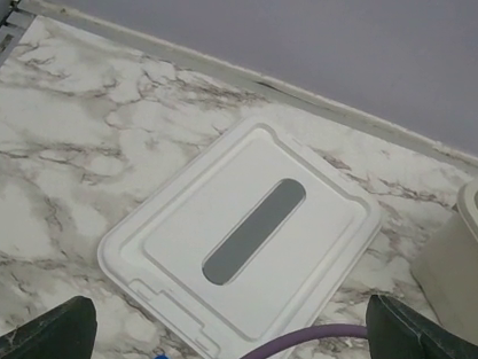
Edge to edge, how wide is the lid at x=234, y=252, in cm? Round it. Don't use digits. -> twenty-one centimetres
